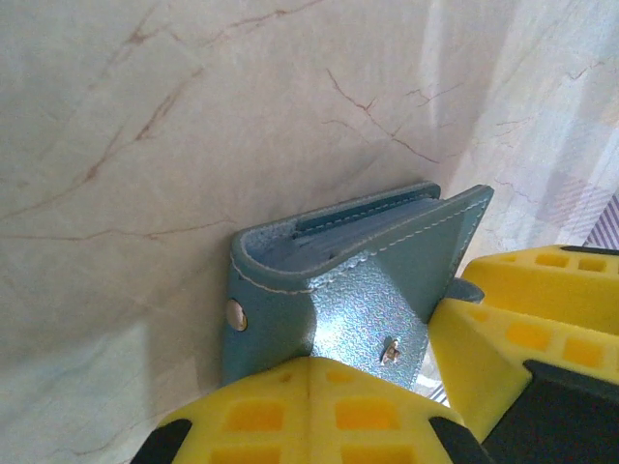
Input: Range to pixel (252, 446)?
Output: Approximately 0.057 m
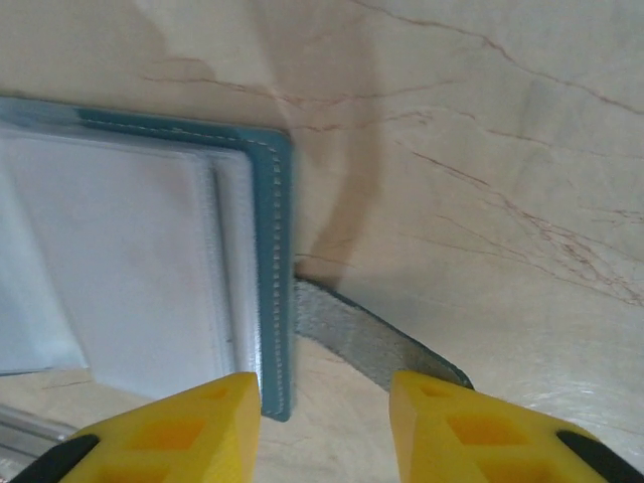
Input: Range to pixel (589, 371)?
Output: Approximately 0.100 m
